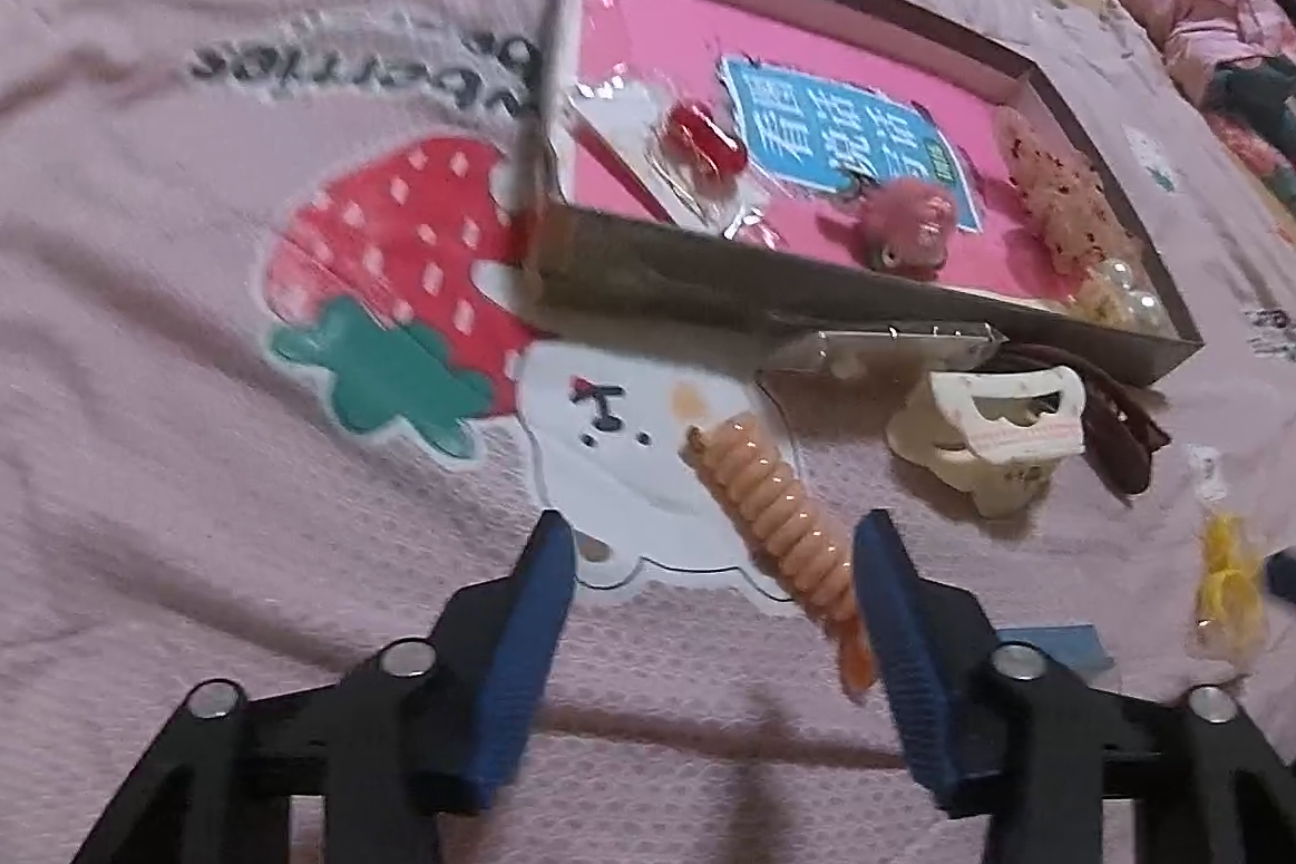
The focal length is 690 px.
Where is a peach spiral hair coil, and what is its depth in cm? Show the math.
Pixel: (732, 455)
Edge pixels: (770, 565), (831, 524)
Size in pixels = sqrt((831 - 770)^2 + (565 - 524)^2) = 73 px
Physical size: about 1.9 cm
Distance from the camera = focal length * physical size / size in pixels = 690 * 1.9 / 73 = 18.0 cm
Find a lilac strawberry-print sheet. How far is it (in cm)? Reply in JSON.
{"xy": [194, 375], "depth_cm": 13.1}
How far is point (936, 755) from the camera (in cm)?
6.8
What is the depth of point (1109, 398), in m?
0.23
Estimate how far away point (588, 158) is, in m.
0.23
